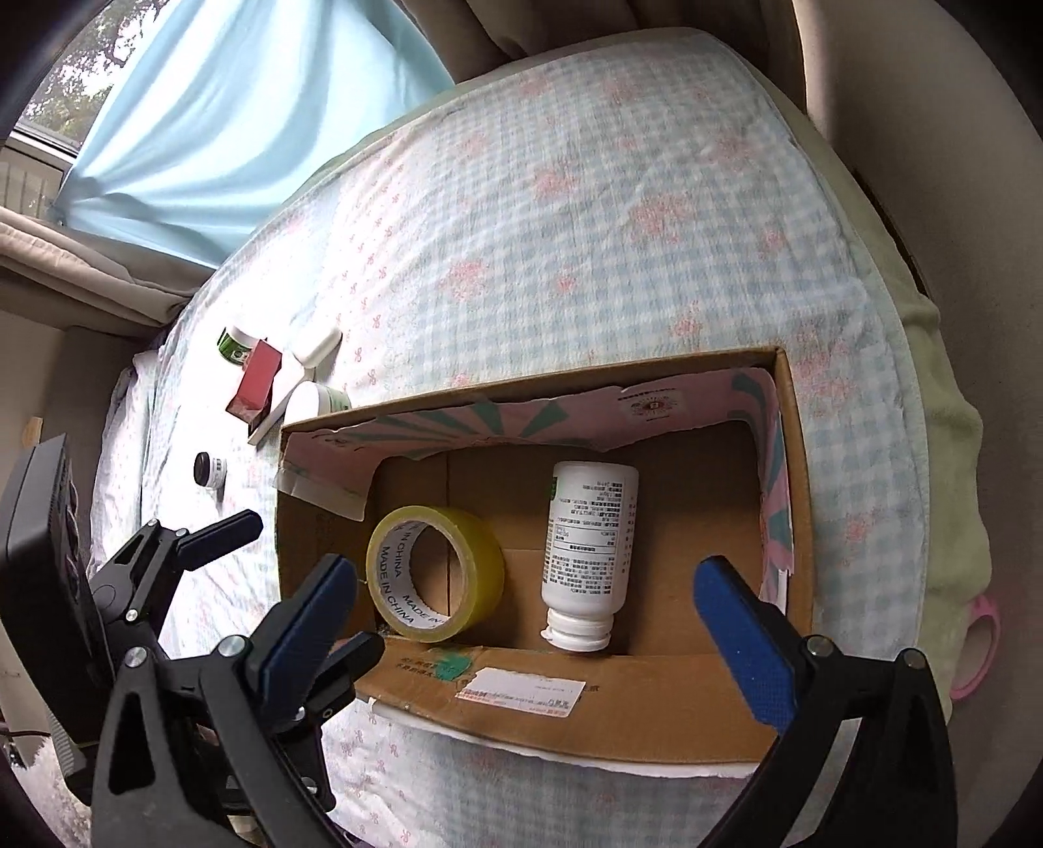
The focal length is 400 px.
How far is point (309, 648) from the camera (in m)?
0.08
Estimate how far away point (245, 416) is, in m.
0.41
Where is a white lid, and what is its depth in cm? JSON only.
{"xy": [585, 634], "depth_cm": 20.4}
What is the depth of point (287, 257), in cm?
51.6
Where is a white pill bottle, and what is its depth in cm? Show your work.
Location: (592, 496)
Edges: (545, 552), (630, 561)
Apparent span = √((630 - 545)² + (561 - 552)²) = 85 px
Real span ≈ 4.7 cm
Depth = focal length · real span / apparent span = 400 · 4.7 / 85 = 22.1 cm
